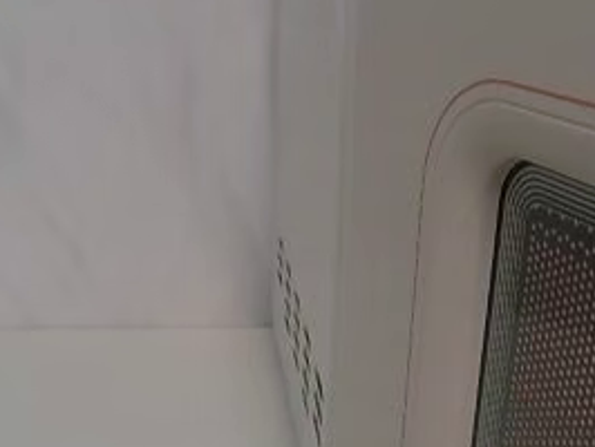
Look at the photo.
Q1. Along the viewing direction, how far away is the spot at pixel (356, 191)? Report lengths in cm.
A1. 24.4

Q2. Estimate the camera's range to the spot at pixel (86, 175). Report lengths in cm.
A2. 53.8

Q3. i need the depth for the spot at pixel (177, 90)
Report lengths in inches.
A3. 20.6

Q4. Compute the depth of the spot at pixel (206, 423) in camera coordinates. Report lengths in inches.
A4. 18.4

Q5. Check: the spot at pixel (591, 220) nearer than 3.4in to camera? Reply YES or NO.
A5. NO.

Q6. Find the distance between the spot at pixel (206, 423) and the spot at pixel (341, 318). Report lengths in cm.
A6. 22.9

